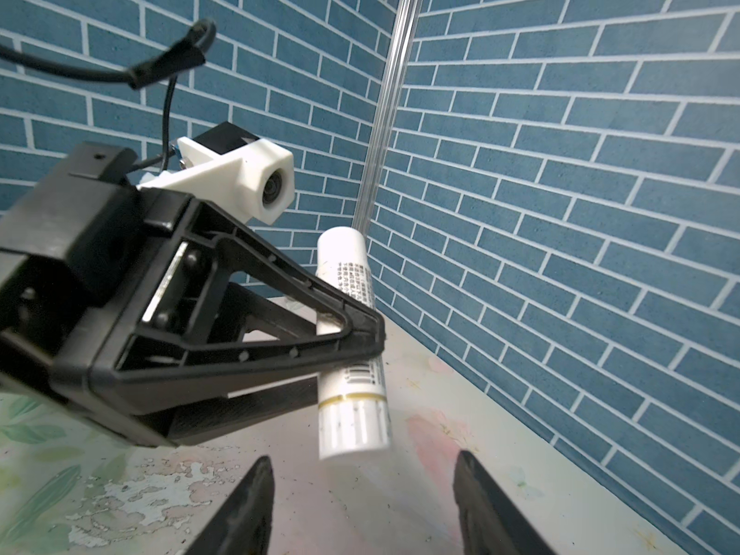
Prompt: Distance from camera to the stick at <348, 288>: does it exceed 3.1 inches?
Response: Yes

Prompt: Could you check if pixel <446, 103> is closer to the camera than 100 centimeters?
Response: Yes

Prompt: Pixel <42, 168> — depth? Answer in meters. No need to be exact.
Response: It's about 0.42 meters away.

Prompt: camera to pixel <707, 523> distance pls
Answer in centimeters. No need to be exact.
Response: Approximately 38 centimeters.

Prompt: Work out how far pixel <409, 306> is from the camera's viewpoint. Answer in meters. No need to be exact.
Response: About 0.73 meters from the camera.

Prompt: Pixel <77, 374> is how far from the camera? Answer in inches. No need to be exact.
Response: The depth is 3 inches.

